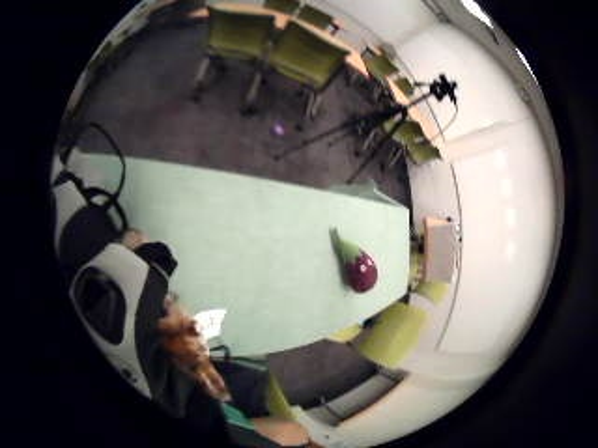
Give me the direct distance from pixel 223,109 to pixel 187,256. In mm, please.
1273 mm
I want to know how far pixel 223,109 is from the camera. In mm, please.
892 mm
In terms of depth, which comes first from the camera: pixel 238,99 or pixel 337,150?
Pixel 238,99
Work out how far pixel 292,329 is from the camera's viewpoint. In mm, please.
310 mm
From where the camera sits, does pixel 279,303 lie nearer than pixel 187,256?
No
